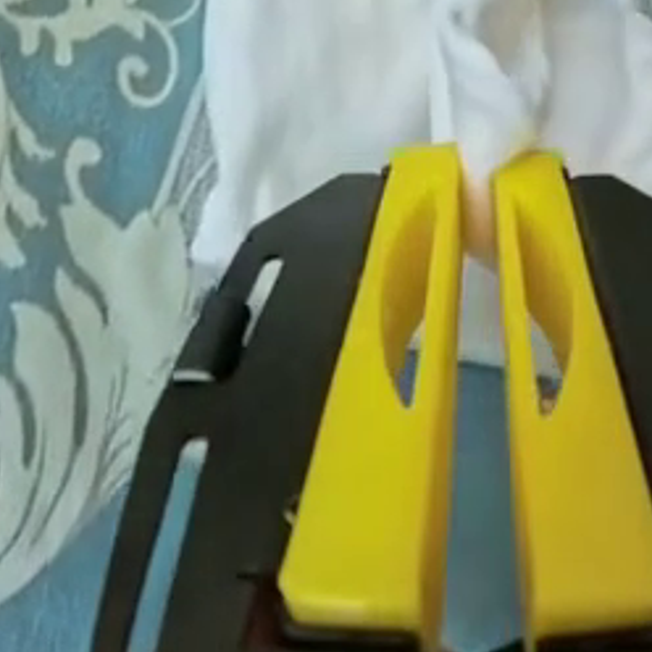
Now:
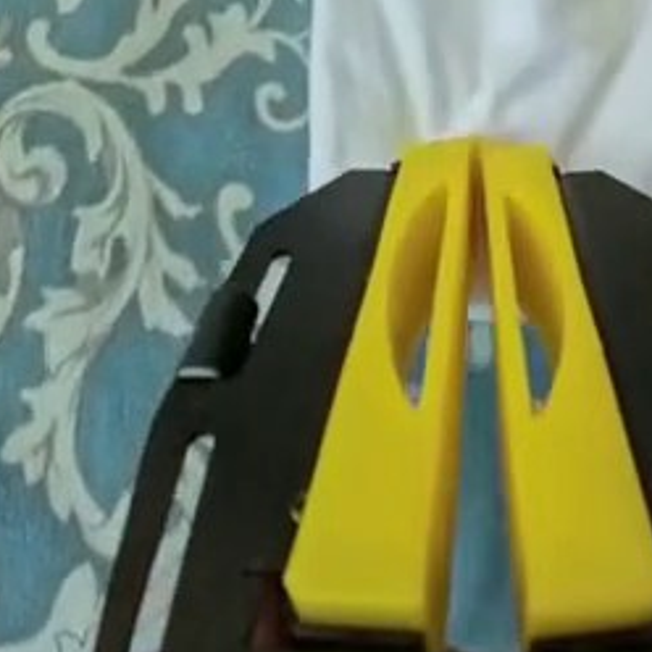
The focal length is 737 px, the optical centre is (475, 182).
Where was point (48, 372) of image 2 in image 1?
out of view
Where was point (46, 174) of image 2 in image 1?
out of view
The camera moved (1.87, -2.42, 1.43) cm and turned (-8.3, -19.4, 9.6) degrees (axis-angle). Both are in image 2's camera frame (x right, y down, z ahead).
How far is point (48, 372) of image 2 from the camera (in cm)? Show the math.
Same point in image 1: out of view, so can't triangulate
Estimated depth ≈ 12.9 cm
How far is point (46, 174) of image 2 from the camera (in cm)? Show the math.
Same point in image 1: out of view, so can't triangulate
Estimated depth ≈ 14.0 cm
